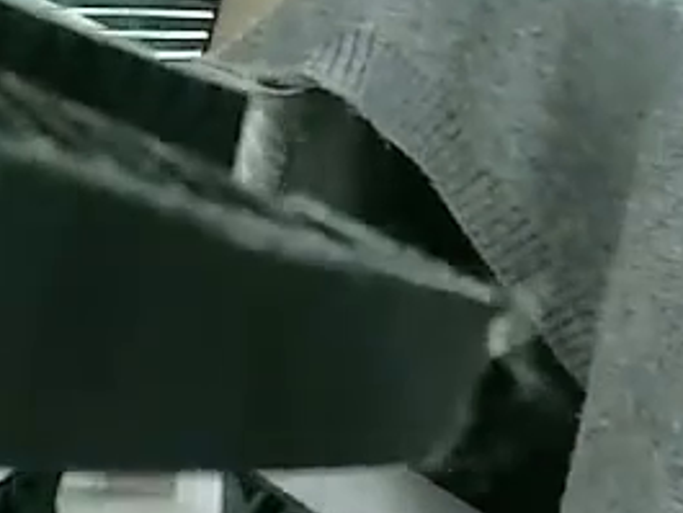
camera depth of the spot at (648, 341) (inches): 15.2
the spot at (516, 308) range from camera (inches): 17.8
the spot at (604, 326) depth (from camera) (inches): 15.6
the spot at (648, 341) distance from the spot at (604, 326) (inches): 0.6
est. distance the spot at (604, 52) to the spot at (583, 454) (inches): 5.2
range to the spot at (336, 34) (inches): 17.5
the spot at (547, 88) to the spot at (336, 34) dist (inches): 3.1
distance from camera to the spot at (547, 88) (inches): 16.6
